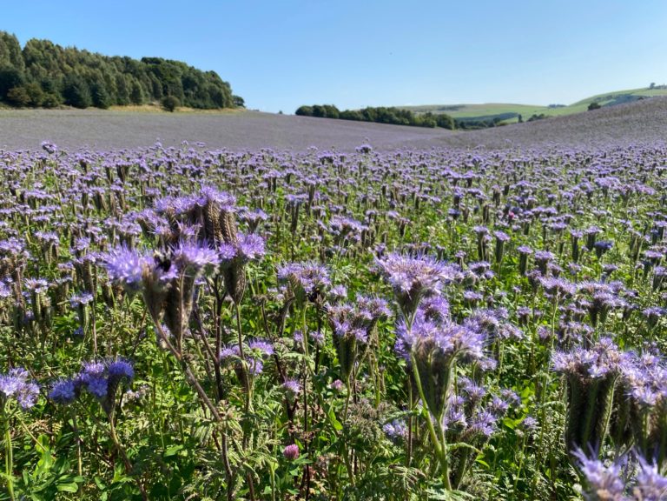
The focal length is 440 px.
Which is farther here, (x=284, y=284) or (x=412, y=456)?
(x=284, y=284)

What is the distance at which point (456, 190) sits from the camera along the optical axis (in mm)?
8125

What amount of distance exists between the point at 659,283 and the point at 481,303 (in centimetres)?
202

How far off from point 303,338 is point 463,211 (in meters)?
5.61

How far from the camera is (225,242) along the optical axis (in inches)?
90.0

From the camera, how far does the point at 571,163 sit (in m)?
14.6

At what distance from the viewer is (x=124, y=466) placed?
8.35 feet

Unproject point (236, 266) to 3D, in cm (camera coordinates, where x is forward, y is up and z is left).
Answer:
(220, -8, 48)

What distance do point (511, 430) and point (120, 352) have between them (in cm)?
346

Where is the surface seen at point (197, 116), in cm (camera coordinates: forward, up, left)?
(4222, 1279, 1304)

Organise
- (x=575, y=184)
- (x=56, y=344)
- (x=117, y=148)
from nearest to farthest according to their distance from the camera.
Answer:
(x=56, y=344), (x=575, y=184), (x=117, y=148)

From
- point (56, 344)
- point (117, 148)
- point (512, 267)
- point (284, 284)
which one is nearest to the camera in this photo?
point (284, 284)

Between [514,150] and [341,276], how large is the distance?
58.9 feet

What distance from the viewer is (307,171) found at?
11398mm

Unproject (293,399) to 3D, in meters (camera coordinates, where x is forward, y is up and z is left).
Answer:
(3.25, -1.10, 0.30)

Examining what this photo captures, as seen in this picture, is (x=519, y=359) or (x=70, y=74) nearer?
(x=519, y=359)

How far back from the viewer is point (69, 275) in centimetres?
440

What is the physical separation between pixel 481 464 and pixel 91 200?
7.13 m

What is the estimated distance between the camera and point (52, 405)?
11.1 feet

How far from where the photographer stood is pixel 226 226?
2.31 meters

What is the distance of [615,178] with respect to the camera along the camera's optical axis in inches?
400

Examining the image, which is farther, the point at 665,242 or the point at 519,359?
the point at 665,242

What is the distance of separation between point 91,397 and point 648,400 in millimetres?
3042
